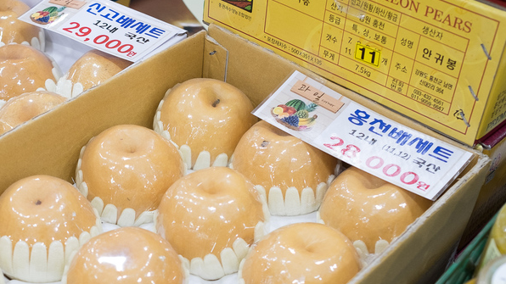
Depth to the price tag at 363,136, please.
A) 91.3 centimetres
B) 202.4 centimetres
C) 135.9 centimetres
A
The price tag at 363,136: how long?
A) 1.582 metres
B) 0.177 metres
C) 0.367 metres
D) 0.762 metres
B
